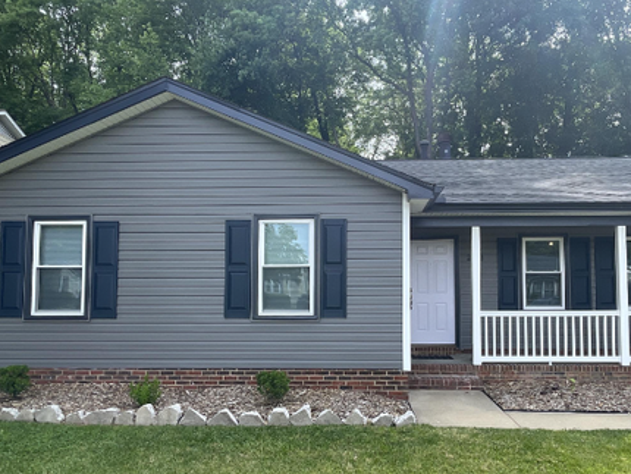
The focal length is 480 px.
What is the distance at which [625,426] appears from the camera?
498 cm

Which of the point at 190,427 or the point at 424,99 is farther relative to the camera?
the point at 424,99

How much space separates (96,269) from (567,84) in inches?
804

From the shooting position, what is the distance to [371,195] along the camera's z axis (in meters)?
6.84

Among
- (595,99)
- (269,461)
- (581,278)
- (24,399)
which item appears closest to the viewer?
(269,461)

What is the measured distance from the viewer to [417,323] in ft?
28.6

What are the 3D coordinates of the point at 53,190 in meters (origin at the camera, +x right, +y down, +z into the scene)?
(-3.71, -0.65, 7.36)

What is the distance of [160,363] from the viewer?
271 inches

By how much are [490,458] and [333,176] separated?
424 cm

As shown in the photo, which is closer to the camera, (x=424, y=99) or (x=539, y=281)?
(x=539, y=281)

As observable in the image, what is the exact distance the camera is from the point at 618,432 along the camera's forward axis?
4.73 metres

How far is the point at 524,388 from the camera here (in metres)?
6.66

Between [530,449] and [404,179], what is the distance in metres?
3.69

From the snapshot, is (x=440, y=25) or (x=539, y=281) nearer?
(x=539, y=281)

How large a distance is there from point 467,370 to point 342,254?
2.64 metres

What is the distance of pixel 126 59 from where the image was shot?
21.9 metres

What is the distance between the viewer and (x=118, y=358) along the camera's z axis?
22.9 feet

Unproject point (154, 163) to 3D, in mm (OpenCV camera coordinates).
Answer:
(-2272, -1030, 7260)

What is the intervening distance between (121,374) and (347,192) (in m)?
4.07

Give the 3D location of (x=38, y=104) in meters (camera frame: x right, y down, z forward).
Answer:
(-13.18, -6.26, 25.12)

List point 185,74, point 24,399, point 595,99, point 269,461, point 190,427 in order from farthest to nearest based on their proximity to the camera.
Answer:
point 185,74
point 595,99
point 24,399
point 190,427
point 269,461

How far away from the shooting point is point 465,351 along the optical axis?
831cm

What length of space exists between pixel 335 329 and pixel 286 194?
79.9 inches
